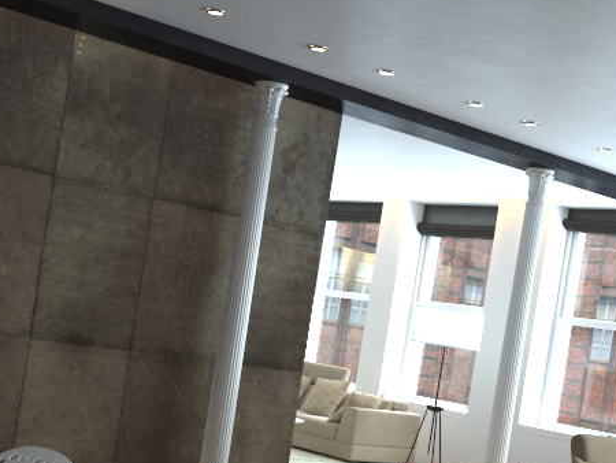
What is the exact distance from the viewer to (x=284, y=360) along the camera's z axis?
8715 millimetres

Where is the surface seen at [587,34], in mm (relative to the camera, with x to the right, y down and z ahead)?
(1408, -985, 6366)

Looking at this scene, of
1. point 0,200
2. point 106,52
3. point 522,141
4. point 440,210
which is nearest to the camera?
point 0,200

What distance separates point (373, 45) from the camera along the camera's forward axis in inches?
284

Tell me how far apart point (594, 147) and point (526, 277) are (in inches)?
49.3

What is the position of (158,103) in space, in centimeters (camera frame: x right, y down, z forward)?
(-97, -83, 790)

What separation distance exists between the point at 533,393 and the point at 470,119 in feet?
15.6

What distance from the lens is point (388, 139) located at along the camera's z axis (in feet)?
34.1

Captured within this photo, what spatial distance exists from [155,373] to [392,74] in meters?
2.47

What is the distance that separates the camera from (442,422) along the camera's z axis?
44.2 feet

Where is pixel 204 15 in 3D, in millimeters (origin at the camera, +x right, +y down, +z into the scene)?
(-597, -1231, 7060)

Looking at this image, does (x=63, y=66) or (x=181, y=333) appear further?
(x=181, y=333)

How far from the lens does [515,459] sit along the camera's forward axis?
41.6 feet

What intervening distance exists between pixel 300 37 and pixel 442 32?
3.13ft

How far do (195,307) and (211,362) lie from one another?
415mm

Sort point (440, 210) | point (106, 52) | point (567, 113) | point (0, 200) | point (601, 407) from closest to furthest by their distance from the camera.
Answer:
1. point (0, 200)
2. point (106, 52)
3. point (567, 113)
4. point (601, 407)
5. point (440, 210)

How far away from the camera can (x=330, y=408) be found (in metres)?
13.3

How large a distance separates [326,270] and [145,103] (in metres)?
8.19

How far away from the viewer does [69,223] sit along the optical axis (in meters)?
7.48

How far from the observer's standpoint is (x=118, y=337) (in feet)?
25.4

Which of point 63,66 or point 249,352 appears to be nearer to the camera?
point 63,66

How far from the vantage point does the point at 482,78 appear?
25.2 feet

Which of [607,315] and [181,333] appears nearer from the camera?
[181,333]
